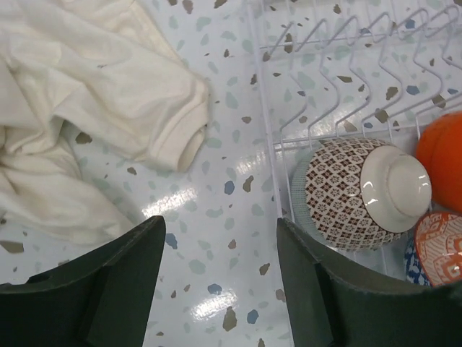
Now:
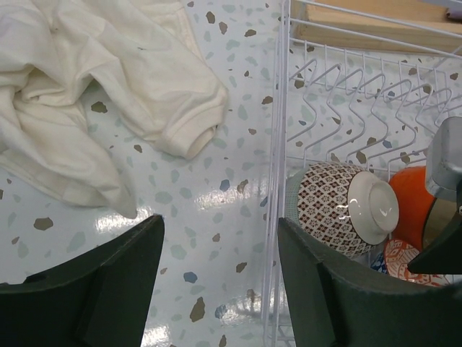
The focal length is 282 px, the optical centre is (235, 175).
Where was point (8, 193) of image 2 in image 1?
[27, 245]
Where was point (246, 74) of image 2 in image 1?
[226, 54]
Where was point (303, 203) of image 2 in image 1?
[312, 199]
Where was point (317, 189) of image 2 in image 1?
[325, 181]
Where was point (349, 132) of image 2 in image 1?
[361, 89]
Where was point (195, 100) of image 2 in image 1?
[172, 107]
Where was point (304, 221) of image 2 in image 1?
[317, 219]
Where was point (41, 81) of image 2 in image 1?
[18, 131]
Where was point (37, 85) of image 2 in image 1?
[16, 136]
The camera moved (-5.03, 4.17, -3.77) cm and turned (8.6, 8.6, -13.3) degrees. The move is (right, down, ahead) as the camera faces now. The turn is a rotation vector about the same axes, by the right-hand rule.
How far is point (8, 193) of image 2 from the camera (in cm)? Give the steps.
In image 1: (27, 245)
Lens distortion: small
Corrected for the turn = (27, 245) rotated by (-8.6, -8.6, 13.3) degrees = (-76, 240)
Disparity in x = -76 − 8 = -84 px
Pixels from centre = -76 − 235 = -311 px
Depth = (focal length × move right − pixels from centre × move ahead) ÷ disparity = (282 × (-5.03) − (-311) × (-3.77)) ÷ (-84) = (-1418.46 − 1172.47) ÷ (-84) = -2590.93 ÷ (-84) = 30.8 cm
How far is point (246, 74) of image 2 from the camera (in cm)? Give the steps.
In image 1: (226, 54)
Lens distortion: small
Corrected for the turn = (226, 54) rotated by (-8.6, -8.6, 13.3) degrees = (207, 97)
Disparity in x = 207 − 246 = -39 px
Pixels from centre = 207 − 235 = -28 px
Depth = (focal length × move right − pixels from centre × move ahead) ÷ disparity = (282 × (-5.03) − (-28) × (-3.77)) ÷ (-39) = (-1418.46 − 105.56) ÷ (-39) = -1524.02 ÷ (-39) = 39.1 cm
